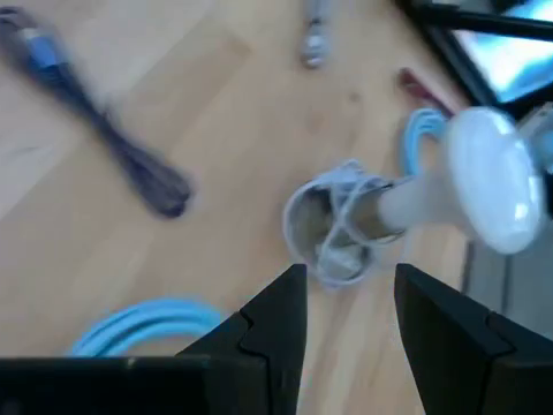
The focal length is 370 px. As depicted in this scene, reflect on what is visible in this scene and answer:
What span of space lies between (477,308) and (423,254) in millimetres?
386

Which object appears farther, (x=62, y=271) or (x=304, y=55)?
(x=304, y=55)

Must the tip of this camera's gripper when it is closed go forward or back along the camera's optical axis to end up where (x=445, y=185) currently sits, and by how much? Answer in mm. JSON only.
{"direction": "forward", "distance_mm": 99}

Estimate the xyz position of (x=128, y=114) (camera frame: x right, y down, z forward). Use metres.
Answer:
(-0.102, -0.064, 0.271)

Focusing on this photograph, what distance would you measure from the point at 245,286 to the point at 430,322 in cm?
22.4

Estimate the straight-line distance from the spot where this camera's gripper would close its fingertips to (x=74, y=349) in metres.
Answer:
0.18

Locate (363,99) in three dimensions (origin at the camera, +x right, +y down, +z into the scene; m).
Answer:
(0.103, -0.127, 0.434)

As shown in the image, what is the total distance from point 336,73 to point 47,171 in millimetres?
303

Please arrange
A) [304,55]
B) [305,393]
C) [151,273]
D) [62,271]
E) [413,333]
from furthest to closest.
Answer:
[304,55]
[305,393]
[151,273]
[62,271]
[413,333]

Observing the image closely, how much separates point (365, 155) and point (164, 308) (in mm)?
271

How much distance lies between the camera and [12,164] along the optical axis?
0.23 metres

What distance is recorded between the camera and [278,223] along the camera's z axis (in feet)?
1.06

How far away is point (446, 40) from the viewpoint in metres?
0.57

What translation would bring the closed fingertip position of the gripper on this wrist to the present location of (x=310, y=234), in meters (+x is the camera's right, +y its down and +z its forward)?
(0.008, 0.003, 0.209)

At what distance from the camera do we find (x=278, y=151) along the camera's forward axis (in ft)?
1.12

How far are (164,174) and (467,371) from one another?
0.24 meters

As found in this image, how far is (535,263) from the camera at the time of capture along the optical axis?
2.60 meters

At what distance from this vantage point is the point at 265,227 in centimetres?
31.3

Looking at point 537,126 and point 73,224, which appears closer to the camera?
point 73,224

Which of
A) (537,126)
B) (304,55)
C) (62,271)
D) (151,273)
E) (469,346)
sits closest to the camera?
(469,346)

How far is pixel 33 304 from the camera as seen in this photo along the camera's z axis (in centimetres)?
21.6

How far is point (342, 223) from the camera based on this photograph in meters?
0.30

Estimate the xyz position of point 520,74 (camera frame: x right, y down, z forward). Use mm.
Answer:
(411, -225, 588)

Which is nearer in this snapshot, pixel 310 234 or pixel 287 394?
pixel 287 394

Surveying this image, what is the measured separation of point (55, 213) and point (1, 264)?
0.121 ft

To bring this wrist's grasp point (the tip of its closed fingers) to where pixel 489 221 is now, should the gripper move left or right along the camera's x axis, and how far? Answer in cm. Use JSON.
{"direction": "right", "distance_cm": 10.1}

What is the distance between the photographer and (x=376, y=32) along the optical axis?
486mm
